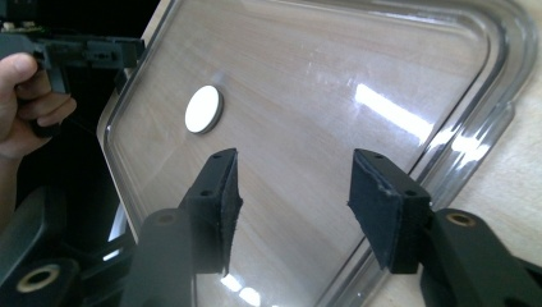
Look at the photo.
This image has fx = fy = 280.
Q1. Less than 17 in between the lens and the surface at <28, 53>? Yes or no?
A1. Yes

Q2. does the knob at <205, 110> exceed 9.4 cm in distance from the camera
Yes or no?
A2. Yes

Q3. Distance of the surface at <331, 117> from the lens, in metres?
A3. 0.132 m

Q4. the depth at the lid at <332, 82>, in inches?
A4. 5.4 in

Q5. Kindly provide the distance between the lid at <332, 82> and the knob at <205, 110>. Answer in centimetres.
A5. 9.6 cm

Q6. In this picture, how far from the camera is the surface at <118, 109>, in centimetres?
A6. 32.2 cm

